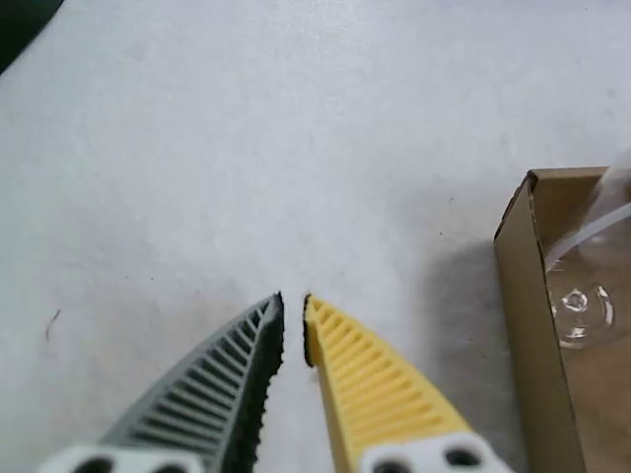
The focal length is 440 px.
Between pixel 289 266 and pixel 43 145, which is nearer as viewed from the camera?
pixel 289 266

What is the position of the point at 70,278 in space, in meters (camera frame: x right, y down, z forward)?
(-0.118, 0.020, 0.215)

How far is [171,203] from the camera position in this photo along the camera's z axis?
23.3cm

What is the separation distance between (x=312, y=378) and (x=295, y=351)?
14 millimetres

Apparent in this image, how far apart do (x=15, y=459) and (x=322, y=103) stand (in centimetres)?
22.5

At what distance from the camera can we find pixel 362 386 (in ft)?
0.311

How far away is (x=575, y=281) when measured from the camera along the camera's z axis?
19.3 centimetres

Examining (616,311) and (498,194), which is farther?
(498,194)

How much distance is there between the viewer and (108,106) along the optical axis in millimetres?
272

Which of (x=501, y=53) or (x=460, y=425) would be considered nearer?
(x=460, y=425)

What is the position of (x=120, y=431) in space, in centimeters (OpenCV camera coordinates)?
(-3.5, 3.5, 8.1)

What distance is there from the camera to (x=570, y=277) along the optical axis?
0.636 ft

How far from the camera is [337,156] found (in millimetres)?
242

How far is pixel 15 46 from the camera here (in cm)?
30.1

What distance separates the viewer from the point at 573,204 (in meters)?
0.169

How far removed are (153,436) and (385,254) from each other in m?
0.147

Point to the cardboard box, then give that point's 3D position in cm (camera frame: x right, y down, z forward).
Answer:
(520,326), at (7.8, 3.4, 17.1)

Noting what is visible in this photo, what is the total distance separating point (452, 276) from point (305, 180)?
0.089 meters
